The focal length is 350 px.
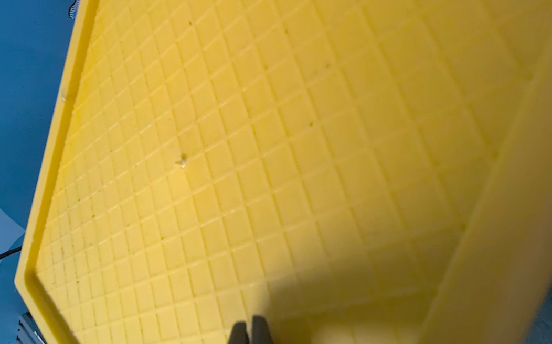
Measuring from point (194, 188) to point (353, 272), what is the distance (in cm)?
5.6

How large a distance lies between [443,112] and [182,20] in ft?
0.303

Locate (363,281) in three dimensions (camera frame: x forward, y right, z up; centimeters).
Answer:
(8.7, 2.0, -2.4)

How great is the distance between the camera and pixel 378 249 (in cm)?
8.5

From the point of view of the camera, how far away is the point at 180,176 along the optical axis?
12.0 cm

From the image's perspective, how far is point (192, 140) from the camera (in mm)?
117

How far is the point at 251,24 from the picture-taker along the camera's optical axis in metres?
0.106

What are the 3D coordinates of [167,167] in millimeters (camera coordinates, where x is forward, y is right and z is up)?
(124, -40, 2)

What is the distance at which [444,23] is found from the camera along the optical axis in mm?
76

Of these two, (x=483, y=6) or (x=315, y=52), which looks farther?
(x=315, y=52)

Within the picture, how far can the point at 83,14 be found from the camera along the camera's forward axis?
16.1cm

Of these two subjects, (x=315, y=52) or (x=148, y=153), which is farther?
(x=148, y=153)

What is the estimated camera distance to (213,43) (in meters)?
0.114

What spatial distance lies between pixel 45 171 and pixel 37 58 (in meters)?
0.537

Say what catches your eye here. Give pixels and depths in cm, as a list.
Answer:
- yellow drawer box (280, 96): 9.9 cm

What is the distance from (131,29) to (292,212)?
0.104 meters

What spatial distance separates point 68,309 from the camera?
15.8cm

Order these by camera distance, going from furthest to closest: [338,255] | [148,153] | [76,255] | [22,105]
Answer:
1. [22,105]
2. [76,255]
3. [148,153]
4. [338,255]
